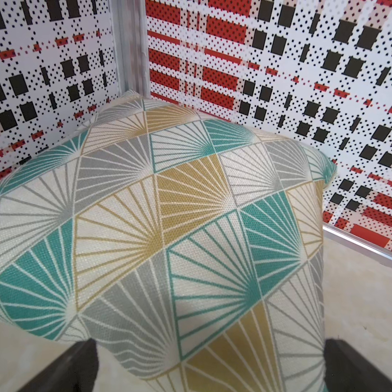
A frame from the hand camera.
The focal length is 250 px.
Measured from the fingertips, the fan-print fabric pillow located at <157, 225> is 0.117 m away.
